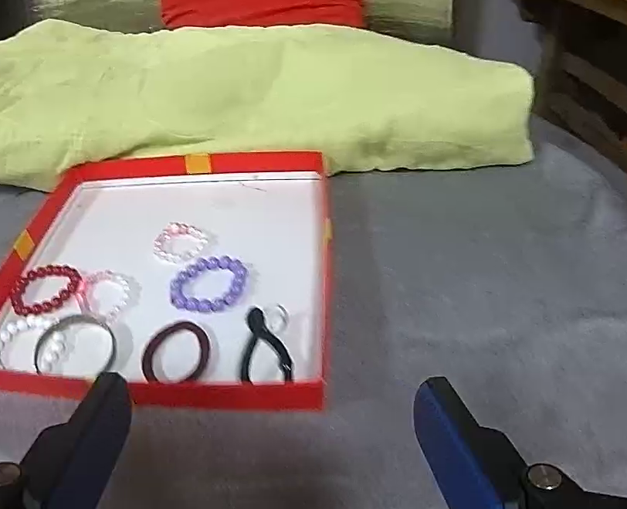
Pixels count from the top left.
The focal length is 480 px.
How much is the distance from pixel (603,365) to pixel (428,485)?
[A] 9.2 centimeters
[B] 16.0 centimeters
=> B
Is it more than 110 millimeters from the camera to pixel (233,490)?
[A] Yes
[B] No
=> A
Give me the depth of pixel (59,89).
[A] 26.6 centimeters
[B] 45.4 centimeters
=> B
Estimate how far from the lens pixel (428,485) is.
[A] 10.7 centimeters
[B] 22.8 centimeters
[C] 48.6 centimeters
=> B
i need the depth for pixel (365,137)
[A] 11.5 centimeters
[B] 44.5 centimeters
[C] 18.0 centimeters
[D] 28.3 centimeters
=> B
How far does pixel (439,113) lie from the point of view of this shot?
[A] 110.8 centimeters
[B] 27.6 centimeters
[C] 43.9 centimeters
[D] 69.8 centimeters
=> C
